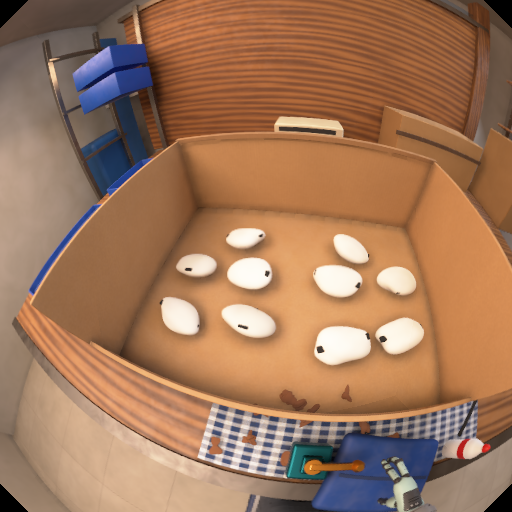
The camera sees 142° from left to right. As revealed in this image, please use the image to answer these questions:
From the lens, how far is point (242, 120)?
143.2 cm

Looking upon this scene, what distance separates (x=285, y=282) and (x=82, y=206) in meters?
2.429

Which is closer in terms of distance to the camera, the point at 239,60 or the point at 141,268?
the point at 141,268

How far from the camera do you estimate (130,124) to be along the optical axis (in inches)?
64.81

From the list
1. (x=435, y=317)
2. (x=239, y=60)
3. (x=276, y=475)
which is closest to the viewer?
(x=276, y=475)

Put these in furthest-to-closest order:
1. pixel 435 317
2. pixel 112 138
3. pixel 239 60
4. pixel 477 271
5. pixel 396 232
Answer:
pixel 112 138 > pixel 239 60 > pixel 396 232 > pixel 435 317 > pixel 477 271

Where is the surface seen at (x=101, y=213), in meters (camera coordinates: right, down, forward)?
(-0.380, -0.105, 0.401)

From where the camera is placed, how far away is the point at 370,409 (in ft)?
1.137

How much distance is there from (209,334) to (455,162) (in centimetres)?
180.4

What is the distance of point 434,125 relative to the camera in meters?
0.770

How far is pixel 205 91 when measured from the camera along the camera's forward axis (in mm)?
1262

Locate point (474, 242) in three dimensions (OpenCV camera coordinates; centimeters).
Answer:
(55.4, -3.4, 31.1)

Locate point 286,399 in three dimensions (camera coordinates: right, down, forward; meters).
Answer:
(0.070, 0.332, 0.394)

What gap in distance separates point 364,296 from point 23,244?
2547 mm

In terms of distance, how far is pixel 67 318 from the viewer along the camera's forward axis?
0.312 metres

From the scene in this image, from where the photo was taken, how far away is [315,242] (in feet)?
2.337

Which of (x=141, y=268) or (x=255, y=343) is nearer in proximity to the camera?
(x=255, y=343)

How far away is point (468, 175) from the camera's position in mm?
868

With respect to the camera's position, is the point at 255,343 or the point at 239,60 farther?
the point at 239,60

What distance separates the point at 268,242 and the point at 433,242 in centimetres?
59.3

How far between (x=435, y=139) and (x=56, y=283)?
186.9cm

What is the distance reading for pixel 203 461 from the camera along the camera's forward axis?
0.998 feet

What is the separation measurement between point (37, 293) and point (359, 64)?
1.935 meters
